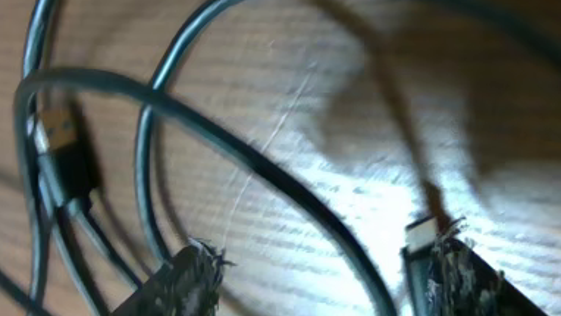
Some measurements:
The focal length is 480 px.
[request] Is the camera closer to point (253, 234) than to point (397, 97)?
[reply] No
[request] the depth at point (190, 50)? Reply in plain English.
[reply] Around 0.132 metres.
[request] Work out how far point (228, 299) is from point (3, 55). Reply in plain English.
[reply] About 0.111 metres apart.
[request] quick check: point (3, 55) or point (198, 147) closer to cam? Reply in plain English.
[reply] Point (198, 147) is closest.
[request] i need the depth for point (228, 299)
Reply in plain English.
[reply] 0.159 metres from the camera.
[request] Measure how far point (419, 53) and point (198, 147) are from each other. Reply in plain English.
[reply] approx 0.070 metres
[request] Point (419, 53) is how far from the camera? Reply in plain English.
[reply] Close to 0.106 metres.
